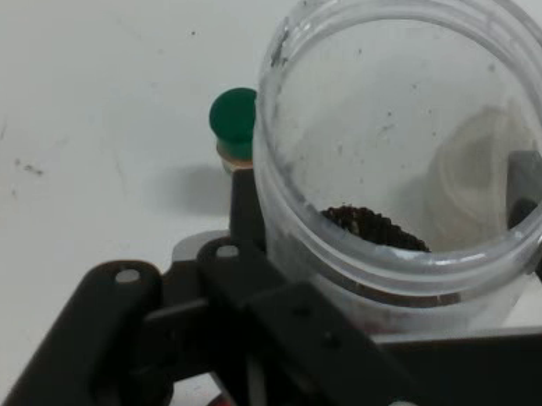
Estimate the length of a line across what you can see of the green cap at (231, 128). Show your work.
Real size ≈ 3.9 cm
Edge pixels: (230, 156), (234, 88)
Size in the image = √((234 - 230)² + (156 - 88)²) = 68 px
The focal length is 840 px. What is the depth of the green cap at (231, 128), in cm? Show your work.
Distance = focal length · real size / size in the image = 840 · 3.9 / 68 = 48.2 cm
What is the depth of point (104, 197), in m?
0.569
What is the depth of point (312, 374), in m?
0.102
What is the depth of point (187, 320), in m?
0.138
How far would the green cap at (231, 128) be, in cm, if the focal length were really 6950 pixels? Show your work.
Distance = focal length · real size / size in the image = 6950 · 3.9 / 68 = 398.6 cm
